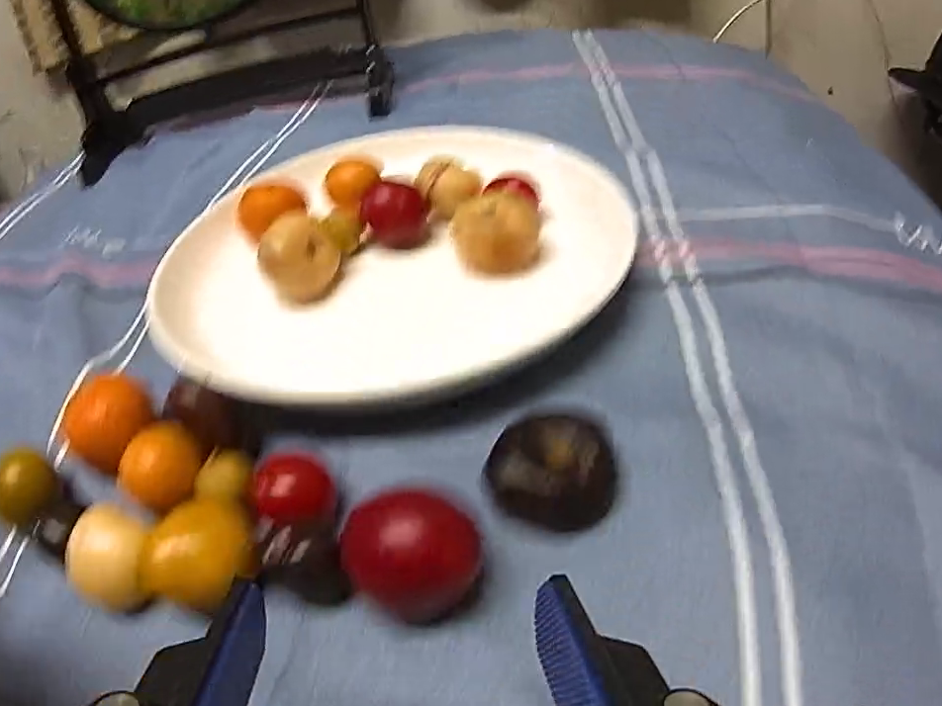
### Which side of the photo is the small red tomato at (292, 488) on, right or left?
left

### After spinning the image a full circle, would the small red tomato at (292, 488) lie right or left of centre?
left

